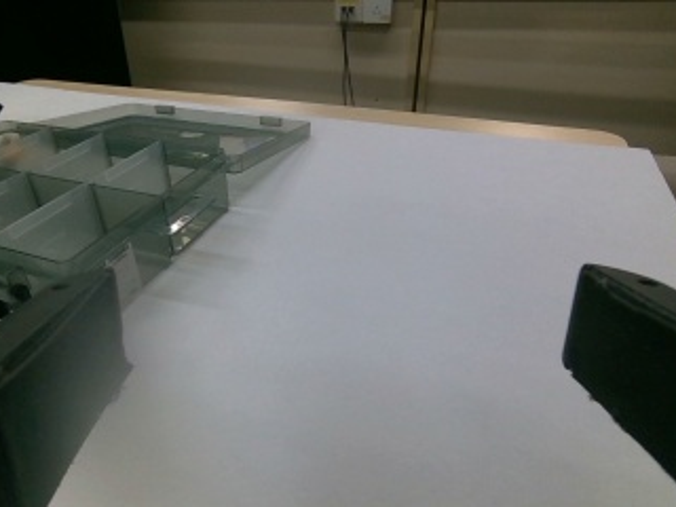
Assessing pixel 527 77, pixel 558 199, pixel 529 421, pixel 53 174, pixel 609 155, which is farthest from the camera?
pixel 527 77

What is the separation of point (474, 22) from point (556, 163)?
1219mm

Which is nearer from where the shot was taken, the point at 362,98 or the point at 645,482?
the point at 645,482

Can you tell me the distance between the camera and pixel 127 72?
137.6 cm

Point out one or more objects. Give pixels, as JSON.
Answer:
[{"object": "wall socket", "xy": [362, 9]}]

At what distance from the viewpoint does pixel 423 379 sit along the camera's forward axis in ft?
0.612

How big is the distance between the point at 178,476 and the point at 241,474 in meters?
0.022

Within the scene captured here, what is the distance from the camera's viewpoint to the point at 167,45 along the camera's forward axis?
5.204 feet

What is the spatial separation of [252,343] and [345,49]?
146.2cm

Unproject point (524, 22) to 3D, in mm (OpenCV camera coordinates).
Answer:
(533, -664, 1355)

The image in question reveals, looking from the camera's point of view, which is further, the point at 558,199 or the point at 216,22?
the point at 216,22

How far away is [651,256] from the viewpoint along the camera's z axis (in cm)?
25.7

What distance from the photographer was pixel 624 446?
0.165 meters

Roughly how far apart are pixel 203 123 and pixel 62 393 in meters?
0.394

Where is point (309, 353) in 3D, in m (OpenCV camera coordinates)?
(-0.013, 0.043, 0.196)

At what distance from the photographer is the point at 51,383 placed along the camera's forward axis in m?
0.065

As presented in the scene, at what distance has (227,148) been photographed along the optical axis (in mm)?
378

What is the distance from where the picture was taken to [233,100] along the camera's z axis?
0.565 m
